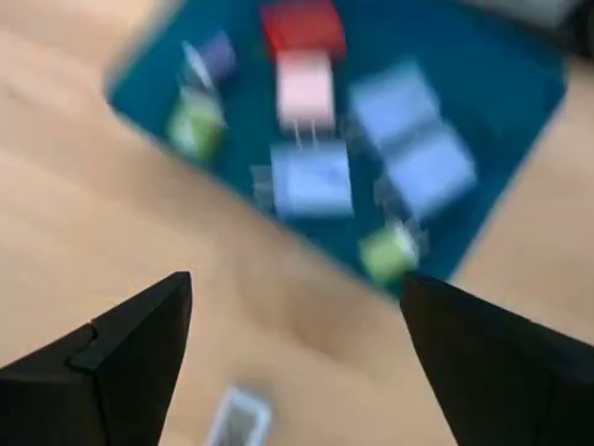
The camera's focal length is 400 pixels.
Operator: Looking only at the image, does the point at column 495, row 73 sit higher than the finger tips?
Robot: yes
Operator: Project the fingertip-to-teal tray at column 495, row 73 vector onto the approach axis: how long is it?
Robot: about 0.227 m
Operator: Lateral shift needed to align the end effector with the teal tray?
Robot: 0.164 m to the right
